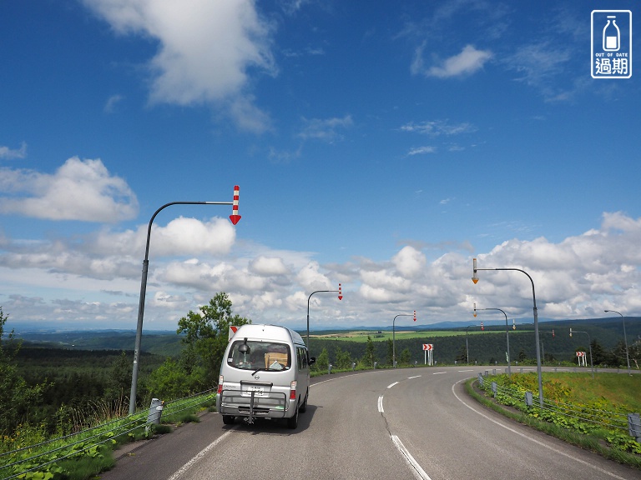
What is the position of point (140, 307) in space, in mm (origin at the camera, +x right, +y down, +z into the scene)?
(-4890, 1849, 11523)

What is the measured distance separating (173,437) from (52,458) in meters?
3.06

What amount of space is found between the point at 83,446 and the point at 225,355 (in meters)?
3.30

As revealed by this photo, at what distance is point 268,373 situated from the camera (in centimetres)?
983

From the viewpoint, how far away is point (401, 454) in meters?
8.40

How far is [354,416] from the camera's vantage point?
13688 millimetres

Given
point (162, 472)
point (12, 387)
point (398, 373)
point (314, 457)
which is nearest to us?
point (162, 472)

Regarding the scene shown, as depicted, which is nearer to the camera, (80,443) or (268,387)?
(80,443)

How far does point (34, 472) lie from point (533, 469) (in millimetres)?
8159

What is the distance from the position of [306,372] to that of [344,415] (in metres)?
2.49

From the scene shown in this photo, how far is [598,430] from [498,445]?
3.66 metres

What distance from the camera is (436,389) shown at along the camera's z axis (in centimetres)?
2762

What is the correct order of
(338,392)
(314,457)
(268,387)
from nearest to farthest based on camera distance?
(314,457) → (268,387) → (338,392)

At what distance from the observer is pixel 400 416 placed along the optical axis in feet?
47.0

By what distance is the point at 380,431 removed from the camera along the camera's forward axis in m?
11.1

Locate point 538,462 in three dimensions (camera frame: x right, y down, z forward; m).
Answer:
(4.35, 4.43, 8.45)

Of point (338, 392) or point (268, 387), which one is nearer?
point (268, 387)

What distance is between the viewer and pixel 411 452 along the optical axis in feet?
28.5

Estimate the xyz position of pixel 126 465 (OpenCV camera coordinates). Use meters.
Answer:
(-3.23, 3.76, 7.05)

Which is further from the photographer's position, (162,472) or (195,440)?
(195,440)

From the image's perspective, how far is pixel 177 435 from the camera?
9.66 m

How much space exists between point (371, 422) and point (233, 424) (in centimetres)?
410

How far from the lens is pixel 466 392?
2639cm
